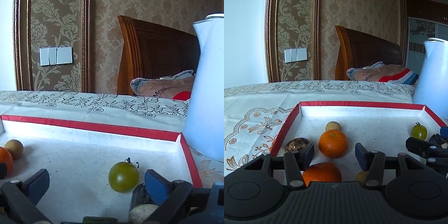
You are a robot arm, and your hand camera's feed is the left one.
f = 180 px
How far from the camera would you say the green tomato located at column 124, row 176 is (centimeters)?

Roughly 18.6 cm from the viewpoint.

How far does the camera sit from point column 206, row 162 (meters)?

Somewhere near 0.254 m.

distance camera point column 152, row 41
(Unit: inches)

Estimated at 47.6 in.

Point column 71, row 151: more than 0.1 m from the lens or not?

yes

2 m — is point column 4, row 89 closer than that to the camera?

yes

